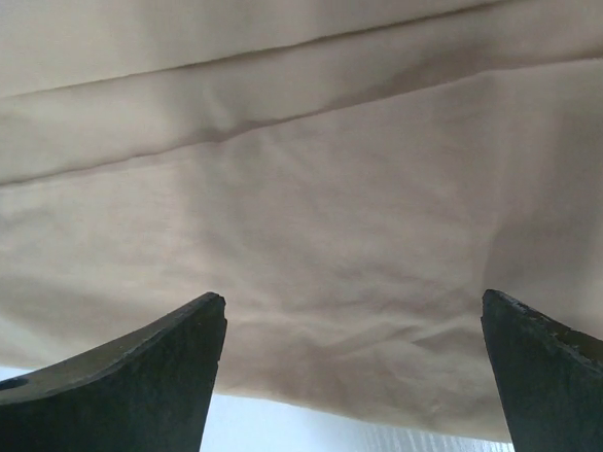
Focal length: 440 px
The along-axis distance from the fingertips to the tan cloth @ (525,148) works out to 28 millimeters.
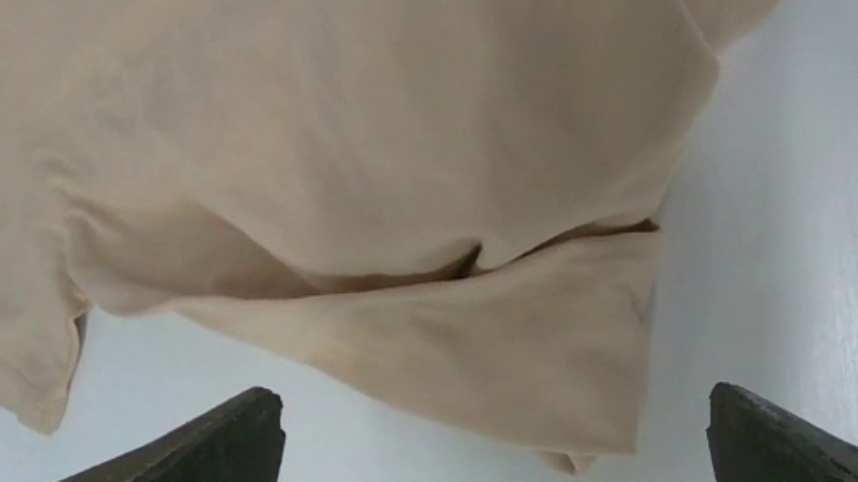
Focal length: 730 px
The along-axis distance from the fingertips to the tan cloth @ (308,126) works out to 169 millimeters.
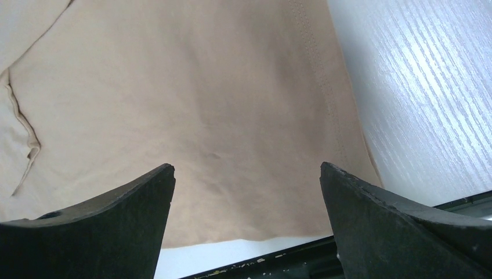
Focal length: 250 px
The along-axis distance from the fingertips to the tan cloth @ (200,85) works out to 94 millimeters.
